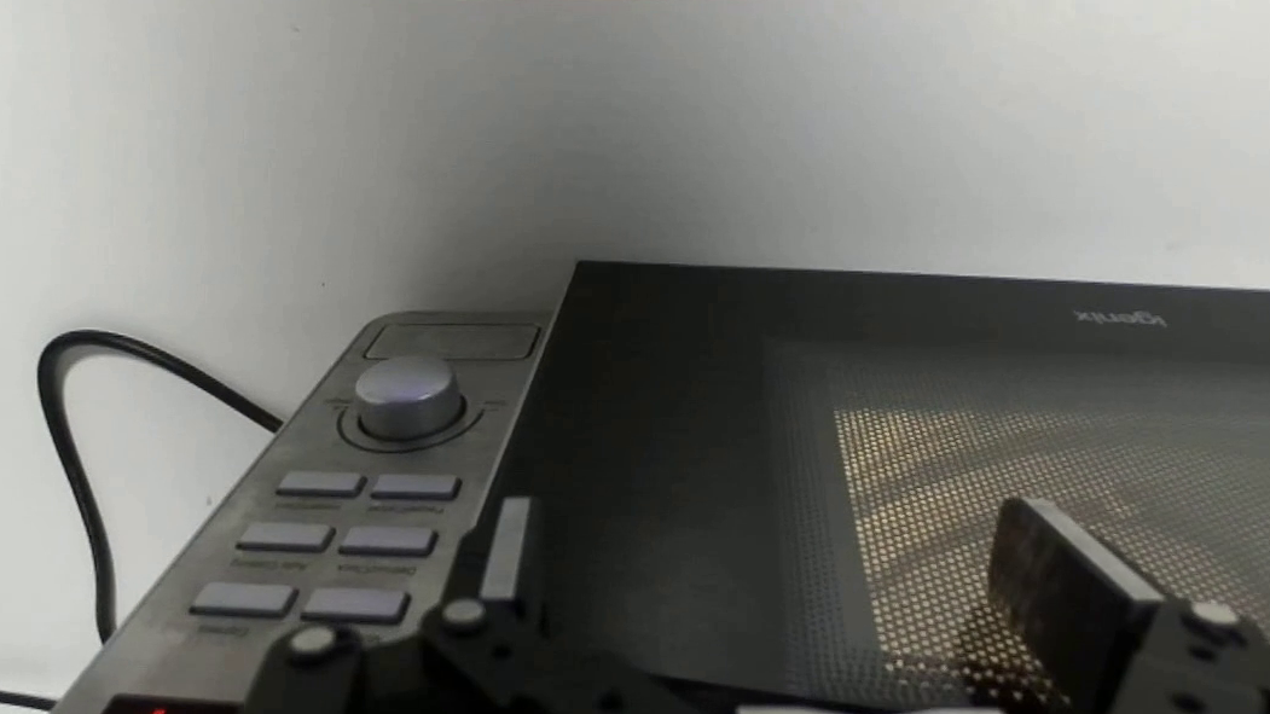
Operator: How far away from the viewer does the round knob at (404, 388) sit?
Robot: Its depth is about 0.25 meters.
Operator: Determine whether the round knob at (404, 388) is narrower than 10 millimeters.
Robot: no
